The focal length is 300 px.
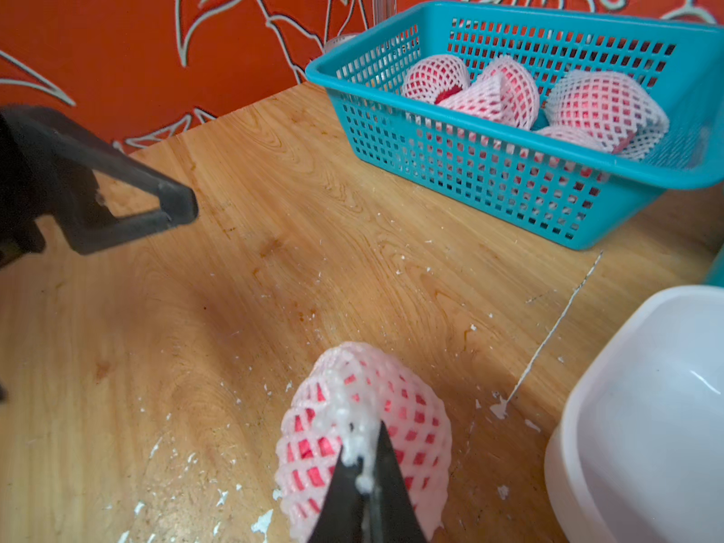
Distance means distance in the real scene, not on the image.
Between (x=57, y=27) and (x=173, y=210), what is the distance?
484mm

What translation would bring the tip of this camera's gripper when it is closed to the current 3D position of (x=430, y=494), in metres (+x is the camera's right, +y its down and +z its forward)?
(0.019, 0.016, 0.000)

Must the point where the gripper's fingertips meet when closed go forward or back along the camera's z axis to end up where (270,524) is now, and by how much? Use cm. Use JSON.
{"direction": "forward", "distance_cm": 8.9}

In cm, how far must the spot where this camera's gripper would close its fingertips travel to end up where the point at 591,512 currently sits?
10.2

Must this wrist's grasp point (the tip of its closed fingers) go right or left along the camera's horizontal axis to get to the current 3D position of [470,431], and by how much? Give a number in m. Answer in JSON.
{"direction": "right", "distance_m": 0.070}

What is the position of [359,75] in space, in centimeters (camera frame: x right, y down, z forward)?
(-0.2, -23.0, 37.7)

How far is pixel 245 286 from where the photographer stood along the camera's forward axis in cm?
29.5

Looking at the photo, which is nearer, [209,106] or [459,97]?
[459,97]

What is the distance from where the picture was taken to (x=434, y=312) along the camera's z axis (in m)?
0.256

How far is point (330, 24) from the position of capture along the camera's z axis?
593 millimetres

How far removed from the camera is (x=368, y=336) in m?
0.250

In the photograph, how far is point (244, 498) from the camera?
0.638ft

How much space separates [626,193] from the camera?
0.662 ft

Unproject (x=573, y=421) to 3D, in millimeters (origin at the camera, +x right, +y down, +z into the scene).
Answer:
(98, 64, 140)

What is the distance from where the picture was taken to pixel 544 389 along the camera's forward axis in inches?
8.33

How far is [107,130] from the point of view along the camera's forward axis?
486mm

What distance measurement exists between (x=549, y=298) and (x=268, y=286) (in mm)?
249

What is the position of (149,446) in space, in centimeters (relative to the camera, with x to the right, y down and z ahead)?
(-15.0, 11.5, 21.9)

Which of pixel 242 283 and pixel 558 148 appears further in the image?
pixel 242 283

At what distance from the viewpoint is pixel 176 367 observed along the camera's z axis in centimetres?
25.2

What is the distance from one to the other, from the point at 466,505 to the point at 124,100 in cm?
64.8

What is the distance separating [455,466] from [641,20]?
0.444 m

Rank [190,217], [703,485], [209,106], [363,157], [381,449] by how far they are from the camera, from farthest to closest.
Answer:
1. [209,106]
2. [363,157]
3. [703,485]
4. [190,217]
5. [381,449]

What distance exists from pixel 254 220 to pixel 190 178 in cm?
14.4

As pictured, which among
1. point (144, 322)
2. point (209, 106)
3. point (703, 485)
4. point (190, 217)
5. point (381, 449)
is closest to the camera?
point (381, 449)

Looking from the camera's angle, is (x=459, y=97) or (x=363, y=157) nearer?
(x=459, y=97)

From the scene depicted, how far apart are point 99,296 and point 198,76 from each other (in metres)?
0.394
